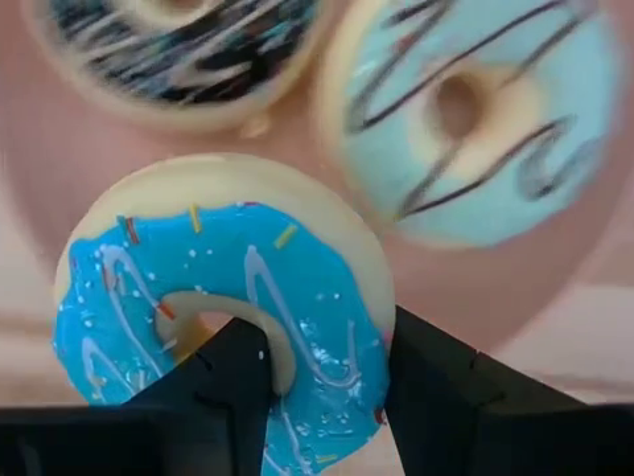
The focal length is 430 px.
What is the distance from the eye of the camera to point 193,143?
5.66 inches

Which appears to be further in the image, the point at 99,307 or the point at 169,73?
the point at 169,73

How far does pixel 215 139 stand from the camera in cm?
14.3

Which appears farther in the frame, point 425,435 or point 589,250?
point 589,250

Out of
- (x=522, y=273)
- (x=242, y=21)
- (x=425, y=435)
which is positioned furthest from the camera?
(x=522, y=273)

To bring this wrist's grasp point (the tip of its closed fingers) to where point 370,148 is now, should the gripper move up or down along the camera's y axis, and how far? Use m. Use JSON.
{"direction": "up", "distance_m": 0.043}

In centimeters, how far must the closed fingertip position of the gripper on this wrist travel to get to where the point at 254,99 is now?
6.1

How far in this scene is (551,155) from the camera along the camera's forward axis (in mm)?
122

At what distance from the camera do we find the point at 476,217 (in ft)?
0.407

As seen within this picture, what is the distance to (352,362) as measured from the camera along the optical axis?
8.5cm

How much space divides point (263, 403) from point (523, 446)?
0.051m

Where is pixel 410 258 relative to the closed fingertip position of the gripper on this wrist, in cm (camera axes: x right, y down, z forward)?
(3.1, -1.3, 4.5)

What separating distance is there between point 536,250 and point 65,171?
0.536ft

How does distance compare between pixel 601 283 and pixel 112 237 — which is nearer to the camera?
pixel 112 237

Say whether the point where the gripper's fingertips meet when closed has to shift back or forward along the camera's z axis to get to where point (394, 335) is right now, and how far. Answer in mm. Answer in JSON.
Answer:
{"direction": "back", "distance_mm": 21}

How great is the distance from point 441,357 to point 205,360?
40 mm

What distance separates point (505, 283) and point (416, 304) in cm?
2.9

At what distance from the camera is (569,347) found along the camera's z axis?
16.9cm

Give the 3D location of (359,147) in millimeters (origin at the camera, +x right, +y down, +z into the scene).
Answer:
(11, -24, 117)

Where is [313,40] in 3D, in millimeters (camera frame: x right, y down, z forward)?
(-1, -53, 117)

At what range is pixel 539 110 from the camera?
12.0 centimetres

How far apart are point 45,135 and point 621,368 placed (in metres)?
0.229

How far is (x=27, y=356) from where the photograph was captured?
166 mm

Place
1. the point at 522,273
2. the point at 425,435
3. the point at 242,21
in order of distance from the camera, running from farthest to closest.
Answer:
the point at 522,273, the point at 242,21, the point at 425,435

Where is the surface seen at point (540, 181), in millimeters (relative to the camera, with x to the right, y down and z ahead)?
(61, -15, 124)

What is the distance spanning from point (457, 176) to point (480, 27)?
0.037 m

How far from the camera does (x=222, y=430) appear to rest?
5.3cm
